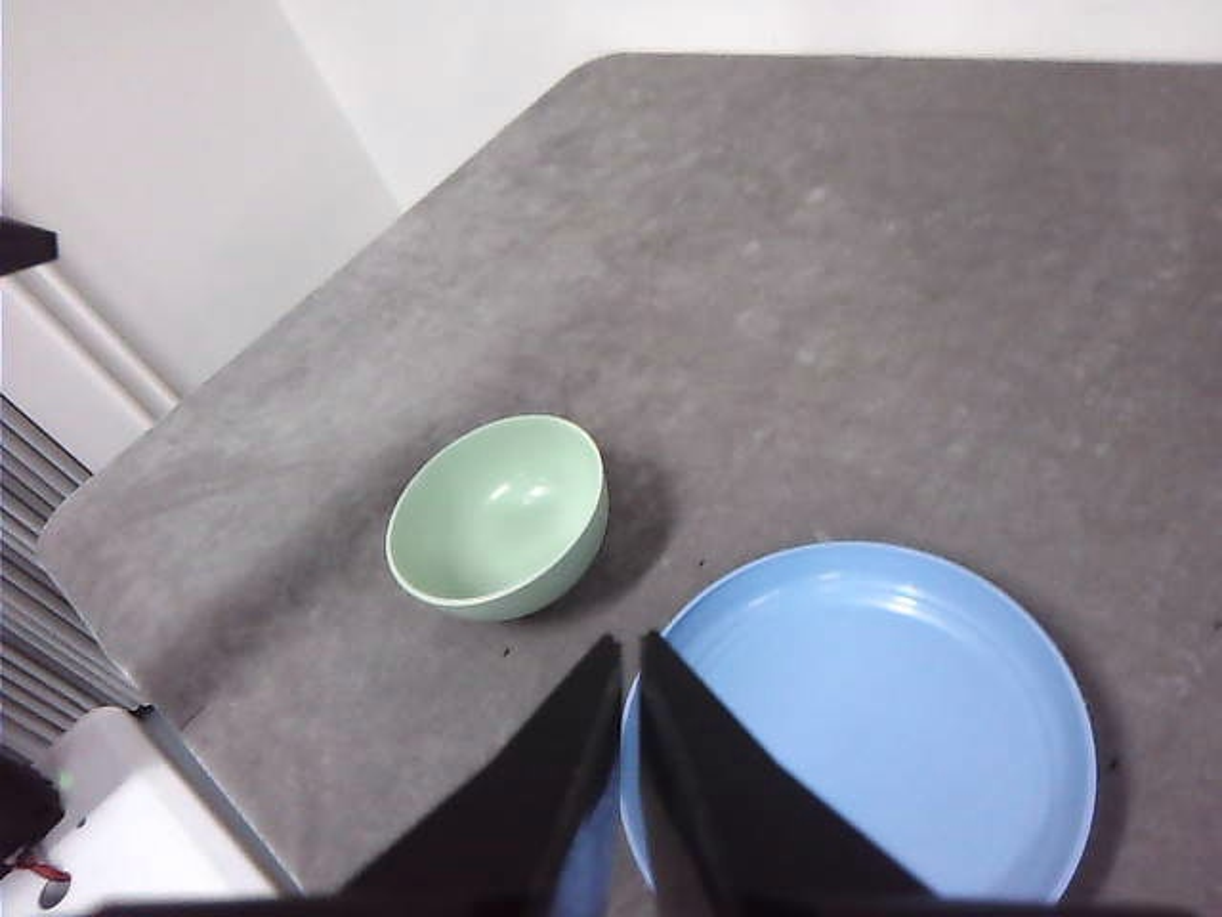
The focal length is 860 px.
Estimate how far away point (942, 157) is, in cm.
66.3
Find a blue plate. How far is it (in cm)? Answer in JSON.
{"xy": [898, 682], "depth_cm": 40.5}
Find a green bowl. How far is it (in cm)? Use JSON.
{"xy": [499, 524], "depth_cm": 55.9}
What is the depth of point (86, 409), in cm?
139.8
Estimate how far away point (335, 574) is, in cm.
57.9
